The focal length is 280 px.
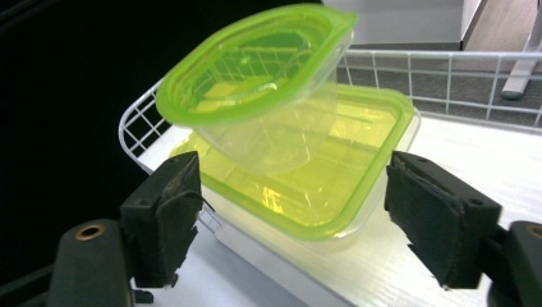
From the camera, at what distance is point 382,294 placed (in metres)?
0.146

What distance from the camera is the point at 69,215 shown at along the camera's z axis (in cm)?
111.1

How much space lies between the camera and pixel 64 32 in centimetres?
90.6

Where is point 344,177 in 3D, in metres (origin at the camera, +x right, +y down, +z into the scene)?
(0.041, 0.013, 0.154)

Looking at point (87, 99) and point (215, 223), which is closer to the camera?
point (215, 223)

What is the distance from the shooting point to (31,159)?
3.177 ft

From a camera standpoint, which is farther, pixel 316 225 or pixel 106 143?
pixel 106 143

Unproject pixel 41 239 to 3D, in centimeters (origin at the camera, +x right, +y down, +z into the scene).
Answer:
(-88.1, 33.4, 106.2)

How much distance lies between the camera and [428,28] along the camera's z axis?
4.819 ft

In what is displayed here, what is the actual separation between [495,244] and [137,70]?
1262 millimetres

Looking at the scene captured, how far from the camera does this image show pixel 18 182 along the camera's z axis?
0.963 metres

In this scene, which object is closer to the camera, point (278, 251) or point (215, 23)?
point (278, 251)

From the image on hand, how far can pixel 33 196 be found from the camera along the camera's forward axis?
3.302 ft

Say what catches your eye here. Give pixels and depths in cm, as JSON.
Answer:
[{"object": "square container", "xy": [332, 166], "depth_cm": 16.3}]

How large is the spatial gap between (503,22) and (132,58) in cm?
187.1

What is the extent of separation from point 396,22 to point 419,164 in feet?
5.782

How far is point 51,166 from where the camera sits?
3.350 feet

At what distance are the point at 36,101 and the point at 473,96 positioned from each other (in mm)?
1739
